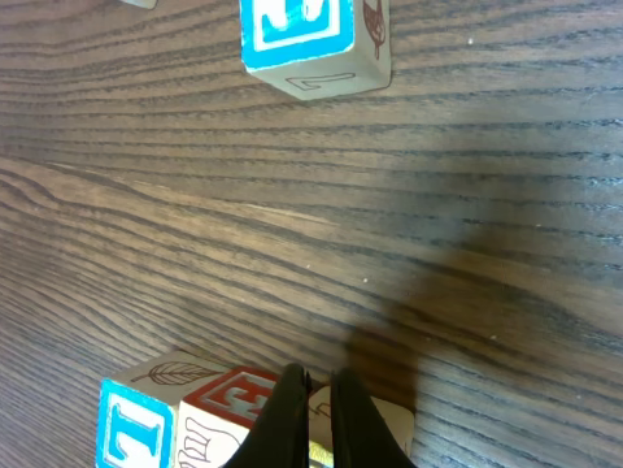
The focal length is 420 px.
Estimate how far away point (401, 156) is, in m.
0.12
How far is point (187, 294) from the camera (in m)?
0.15
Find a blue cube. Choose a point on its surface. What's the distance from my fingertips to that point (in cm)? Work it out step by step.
Where the fingertips would meet: at (330, 387), depth ≈ 9.5 cm
Blue cube: at (308, 38), depth ≈ 9.5 cm
Forward = object depth − fingertip depth = 9.5 − 9.5 = 0.0 cm
Right of the fingertips ≈ -0.5 cm
Down from the fingertips ≈ -7.9 cm
Total distance = √(forward² + right² + down²) = √(0.0² + (-0.5)² + (-7.9)²) = 7.9 cm
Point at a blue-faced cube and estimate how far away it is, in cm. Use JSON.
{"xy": [133, 430], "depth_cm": 12.2}
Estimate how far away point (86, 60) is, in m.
0.17
